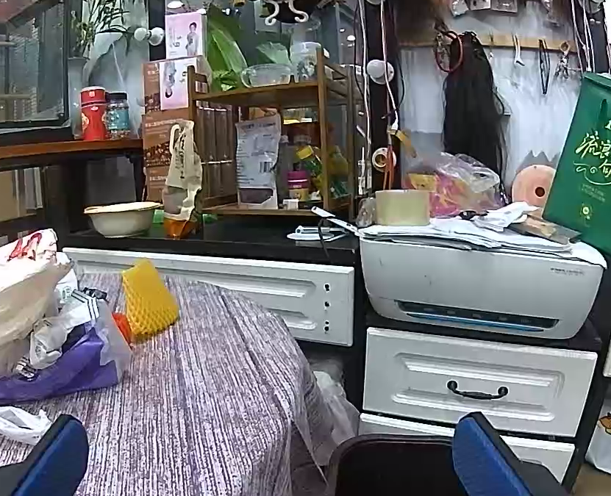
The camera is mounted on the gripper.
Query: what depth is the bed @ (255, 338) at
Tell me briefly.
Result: No bed in view, so I can't say.
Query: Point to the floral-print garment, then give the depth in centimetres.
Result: I can't see the floral-print garment here.
Query: Is the printer @ (480, 281) at less than 40 cm from the camera? (yes/no)
Result: No.
